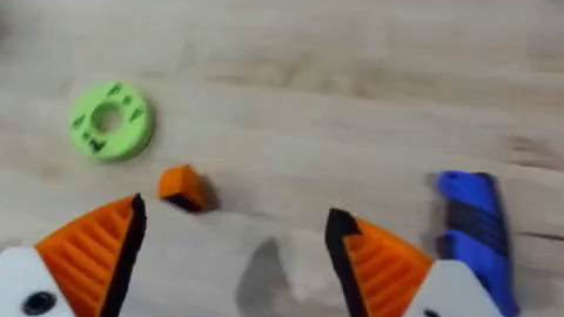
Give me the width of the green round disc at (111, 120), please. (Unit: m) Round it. 0.09 m, roughly.
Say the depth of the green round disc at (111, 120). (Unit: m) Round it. About 0.46 m.
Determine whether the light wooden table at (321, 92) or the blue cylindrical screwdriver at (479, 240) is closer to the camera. The blue cylindrical screwdriver is nearer.
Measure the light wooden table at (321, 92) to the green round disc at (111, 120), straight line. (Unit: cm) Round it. My estimate is 22 cm.
